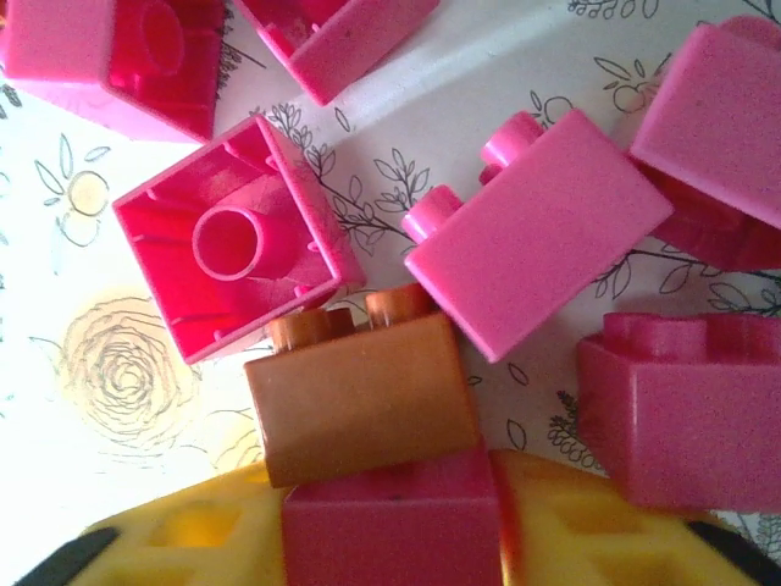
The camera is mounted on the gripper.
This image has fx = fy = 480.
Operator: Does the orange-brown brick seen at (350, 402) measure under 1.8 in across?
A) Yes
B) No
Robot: A) Yes
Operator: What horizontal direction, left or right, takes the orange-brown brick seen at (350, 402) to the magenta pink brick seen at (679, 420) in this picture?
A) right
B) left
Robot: A) right
